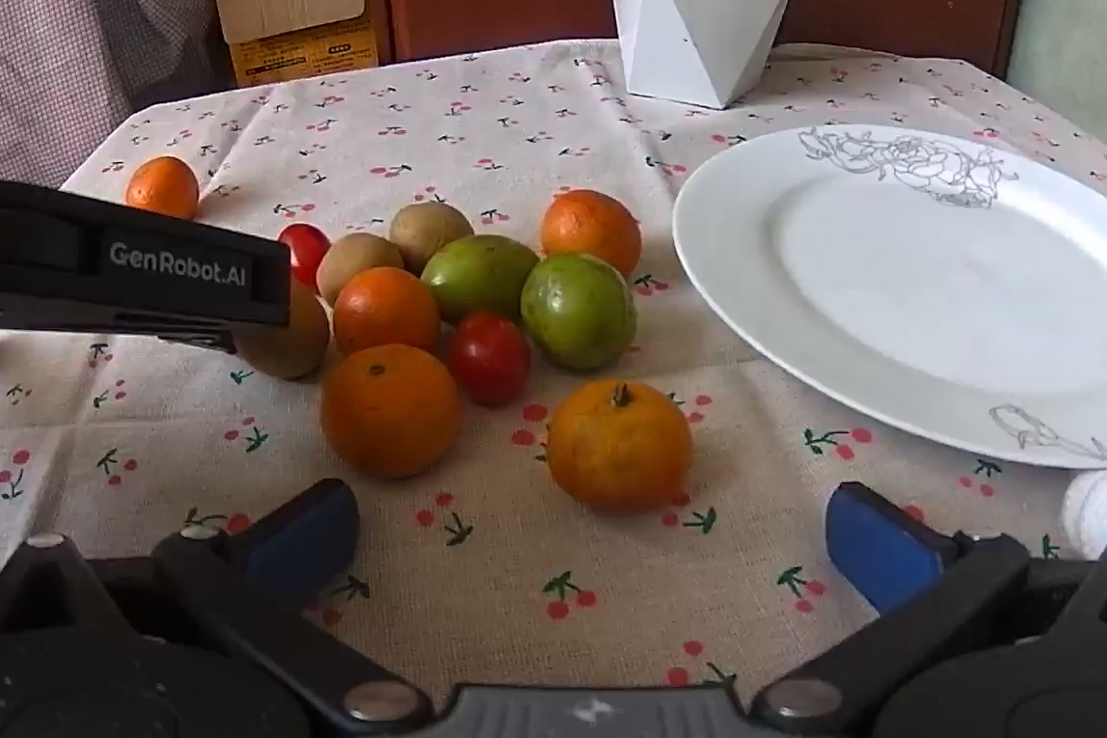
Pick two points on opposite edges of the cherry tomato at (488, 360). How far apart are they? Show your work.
Physical size ≈ 2.3 cm
Edges: (488, 313), (488, 405)
Size in pixels = 405 − 313 = 92 px
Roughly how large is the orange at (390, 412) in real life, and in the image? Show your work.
Physical size ≈ 3.0 cm
Edges: (390, 344), (390, 478)
Size in pixels = 478 − 344 = 134 px
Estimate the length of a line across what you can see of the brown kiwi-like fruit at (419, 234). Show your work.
Physical size ≈ 2.1 cm
Edges: (400, 249), (454, 208)
Size in pixels = √((454 − 400)² + (249 − 208)²) = 68 px
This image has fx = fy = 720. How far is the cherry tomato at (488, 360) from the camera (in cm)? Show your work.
Depth = focal length × physical size / size in pixels = 720 × 2.3 / 92 = 18.0 cm
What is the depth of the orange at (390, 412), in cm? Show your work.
Depth = focal length × physical size / size in pixels = 720 × 3.0 / 134 = 16.1 cm
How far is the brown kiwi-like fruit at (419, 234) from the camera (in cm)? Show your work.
Depth = focal length × physical size / size in pixels = 720 × 2.1 / 68 = 22.2 cm
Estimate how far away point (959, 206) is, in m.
0.256
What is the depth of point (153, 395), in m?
0.178
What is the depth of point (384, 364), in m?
0.156
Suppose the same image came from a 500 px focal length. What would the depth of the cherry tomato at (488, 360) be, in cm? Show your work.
Depth = focal length × physical size / size in pixels = 500 × 2.3 / 92 = 12.5 cm
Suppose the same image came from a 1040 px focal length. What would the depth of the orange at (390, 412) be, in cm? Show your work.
Depth = focal length × physical size / size in pixels = 1040 × 3.0 / 134 = 23.3 cm
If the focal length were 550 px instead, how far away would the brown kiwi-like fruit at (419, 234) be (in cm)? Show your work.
Depth = focal length × physical size / size in pixels = 550 × 2.1 / 68 = 17.0 cm
